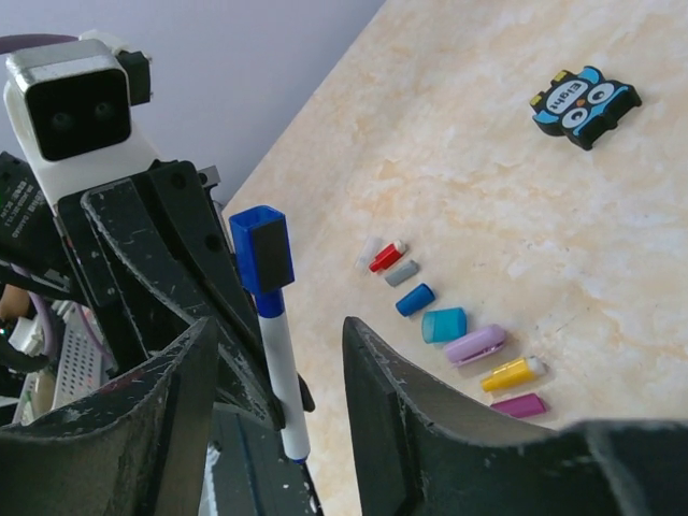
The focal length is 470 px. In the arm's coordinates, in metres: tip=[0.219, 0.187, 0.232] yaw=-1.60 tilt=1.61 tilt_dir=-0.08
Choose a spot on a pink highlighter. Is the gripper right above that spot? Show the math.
Pink highlighter: at (482, 343)
Spot straight below the gripper: (281, 325)
Offset right in the picture ≈ -0.010 m, after correcting for the viewing angle (in raw pixels, the point is right of the landing spot)
Offset up in the picture ≈ 0.092 m, after correcting for the viewing angle (in raw pixels, the point is below the landing spot)
Picture right, in the arm's axes = (cos(yaw), sin(yaw)) = (cos(-1.60), sin(-1.60)) = (-0.029, -1.000)
Picture up, in the arm's axes = (-sin(yaw), cos(yaw)) = (1.000, -0.029)
Move = offset right × picture right + offset up × picture up = -0.010 × (-0.029, -1.000) + 0.092 × (1.000, -0.029) = (0.092, 0.007) m
New position = tip + move = (0.219, 0.187) + (0.092, 0.007) = (0.311, 0.194) m
Distance to move = √(0.092² + 0.007²) = 0.092 m
Lined up (within 0.02 m)? 0.092 ≥ 0.02, so no
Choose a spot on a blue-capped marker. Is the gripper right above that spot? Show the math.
Blue-capped marker: at (260, 223)
Spot straight below the gripper: (281, 325)
Offset right in the picture ≈ 0.023 m, after correcting for the viewing angle (in raw pixels, the point is left of the landing spot)
Offset up in the picture ≈ 0.007 m
Picture right, in the arm's axes = (cos(yaw), sin(yaw)) = (cos(-1.60), sin(-1.60)) = (-0.029, -1.000)
Picture up, in the arm's axes = (-sin(yaw), cos(yaw)) = (1.000, -0.029)
Move = offset right × picture right + offset up × picture up = 0.023 × (-0.029, -1.000) + 0.007 × (1.000, -0.029) = (0.006, -0.023) m
New position = tip + move = (0.219, 0.187) + (0.006, -0.023) = (0.225, 0.164) m
Distance to move = √(0.006² + (-0.023)²) = 0.024 m
Lined up (within 0.02 m)? 0.024 ≥ 0.02, so no
